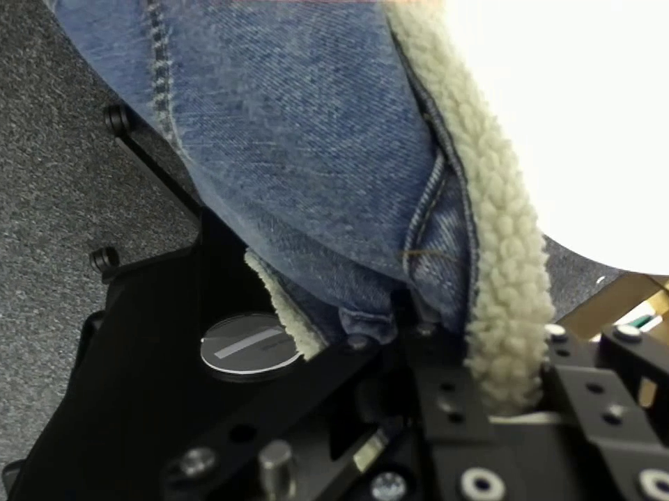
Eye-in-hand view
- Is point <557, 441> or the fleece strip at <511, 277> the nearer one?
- point <557, 441>
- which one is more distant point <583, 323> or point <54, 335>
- point <583, 323>
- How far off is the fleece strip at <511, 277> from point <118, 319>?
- 610 mm
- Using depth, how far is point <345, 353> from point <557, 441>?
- 50 mm
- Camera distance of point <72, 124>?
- 1082 mm
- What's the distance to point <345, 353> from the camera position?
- 119 mm
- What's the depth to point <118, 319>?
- 627 mm
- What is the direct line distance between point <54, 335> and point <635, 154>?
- 1467 mm
